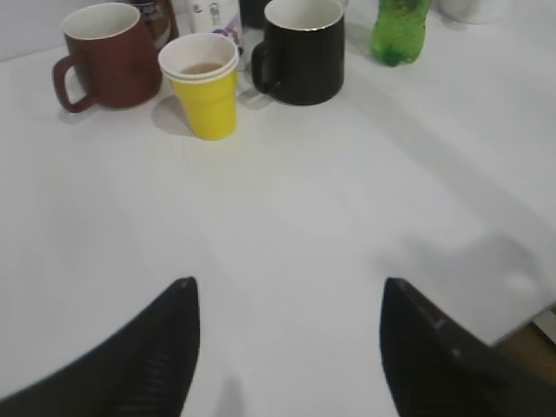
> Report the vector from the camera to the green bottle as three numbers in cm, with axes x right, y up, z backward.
(13.4, 17.8, -47.8)
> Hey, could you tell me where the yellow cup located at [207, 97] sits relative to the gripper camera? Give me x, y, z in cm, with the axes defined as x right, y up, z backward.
(-6.4, 8.7, -38.5)
